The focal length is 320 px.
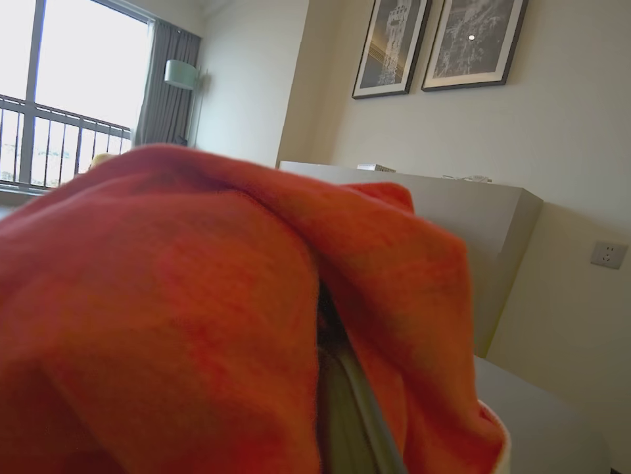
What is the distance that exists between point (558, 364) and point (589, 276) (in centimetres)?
32.0

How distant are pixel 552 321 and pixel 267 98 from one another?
6.906 feet

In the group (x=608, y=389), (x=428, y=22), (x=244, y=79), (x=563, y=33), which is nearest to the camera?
(x=608, y=389)

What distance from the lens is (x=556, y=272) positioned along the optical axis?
1208mm

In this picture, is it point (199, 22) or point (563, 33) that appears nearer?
point (563, 33)

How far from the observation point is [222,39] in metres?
3.004

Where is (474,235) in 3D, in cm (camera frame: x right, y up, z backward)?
(54.7, 0.4, -115.3)

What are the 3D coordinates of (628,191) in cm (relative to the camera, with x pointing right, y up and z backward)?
(102.3, 14.8, -109.1)

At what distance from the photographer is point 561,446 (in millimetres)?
575

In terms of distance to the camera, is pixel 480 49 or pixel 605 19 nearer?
pixel 605 19

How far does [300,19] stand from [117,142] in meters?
2.274

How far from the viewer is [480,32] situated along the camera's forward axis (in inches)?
59.56

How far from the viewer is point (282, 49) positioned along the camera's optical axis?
7.425 feet

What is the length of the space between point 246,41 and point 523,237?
2535mm

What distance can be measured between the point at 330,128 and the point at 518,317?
156.4 cm

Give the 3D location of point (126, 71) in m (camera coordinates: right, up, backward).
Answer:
(-1.907, 1.672, -3.160)

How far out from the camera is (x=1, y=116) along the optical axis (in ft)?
8.557

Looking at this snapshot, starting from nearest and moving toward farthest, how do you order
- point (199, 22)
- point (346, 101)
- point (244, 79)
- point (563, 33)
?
point (563, 33)
point (346, 101)
point (244, 79)
point (199, 22)

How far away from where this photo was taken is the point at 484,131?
4.842 feet

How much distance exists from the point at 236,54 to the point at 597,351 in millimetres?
3008

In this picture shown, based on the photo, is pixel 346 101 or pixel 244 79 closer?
pixel 346 101

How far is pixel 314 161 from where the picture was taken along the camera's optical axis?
230.8cm

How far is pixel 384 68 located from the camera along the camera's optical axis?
75.53 inches
